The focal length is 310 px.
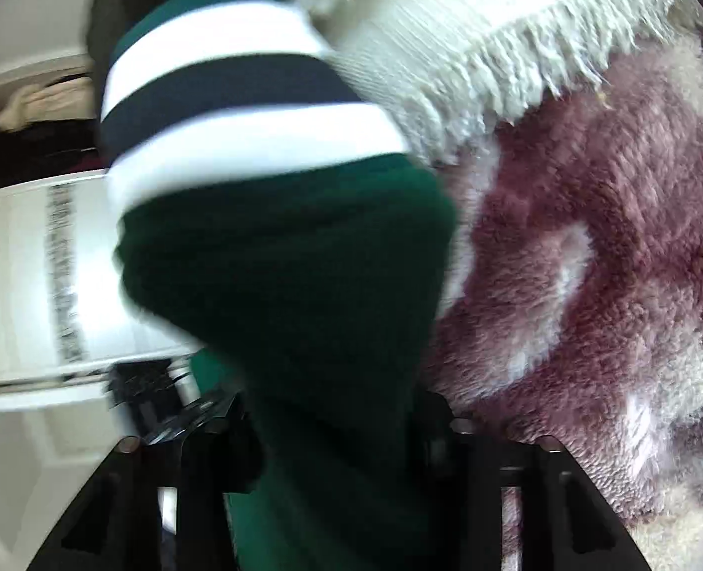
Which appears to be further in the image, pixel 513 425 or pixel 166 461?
pixel 513 425

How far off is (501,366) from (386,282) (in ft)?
0.374

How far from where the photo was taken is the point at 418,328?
0.085 meters

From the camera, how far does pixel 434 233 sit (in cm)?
8.2

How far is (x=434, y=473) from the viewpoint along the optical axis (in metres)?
0.068

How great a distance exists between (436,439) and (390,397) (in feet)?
0.061

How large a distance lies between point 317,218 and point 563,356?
13.7cm

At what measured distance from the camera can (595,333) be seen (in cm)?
11.2

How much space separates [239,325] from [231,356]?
11 millimetres

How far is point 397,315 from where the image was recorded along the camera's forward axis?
0.266 ft

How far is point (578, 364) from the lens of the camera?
4.63 inches

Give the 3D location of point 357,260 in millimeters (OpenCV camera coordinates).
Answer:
(1, -6, 75)

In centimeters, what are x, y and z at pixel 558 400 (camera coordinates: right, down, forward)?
(10.7, 5.9, 12.2)

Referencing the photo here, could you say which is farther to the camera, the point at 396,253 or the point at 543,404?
the point at 543,404

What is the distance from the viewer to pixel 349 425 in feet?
0.271

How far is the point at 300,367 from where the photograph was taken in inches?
3.11

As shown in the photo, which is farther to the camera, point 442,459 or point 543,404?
point 543,404

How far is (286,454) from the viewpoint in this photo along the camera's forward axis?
0.265 ft

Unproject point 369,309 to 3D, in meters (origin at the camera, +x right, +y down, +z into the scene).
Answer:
(0.005, 0.006, 0.078)

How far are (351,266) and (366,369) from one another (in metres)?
0.028

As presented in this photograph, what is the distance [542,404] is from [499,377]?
0.031 meters
